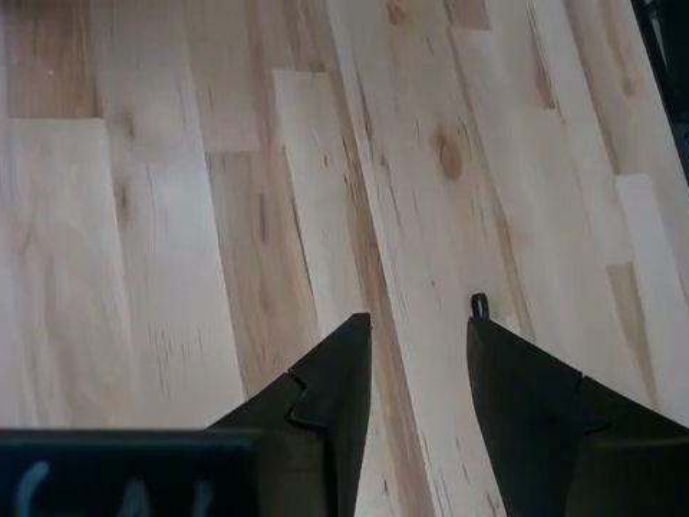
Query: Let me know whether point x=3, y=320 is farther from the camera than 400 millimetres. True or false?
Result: false
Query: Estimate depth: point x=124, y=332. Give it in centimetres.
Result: around 21.8 centimetres
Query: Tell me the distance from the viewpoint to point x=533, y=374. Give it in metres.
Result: around 0.073 metres
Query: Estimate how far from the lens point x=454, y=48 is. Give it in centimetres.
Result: around 32.8 centimetres
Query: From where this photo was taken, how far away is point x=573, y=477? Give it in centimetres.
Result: around 5.8 centimetres
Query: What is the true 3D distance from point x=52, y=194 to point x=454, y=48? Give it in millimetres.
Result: around 266 millimetres
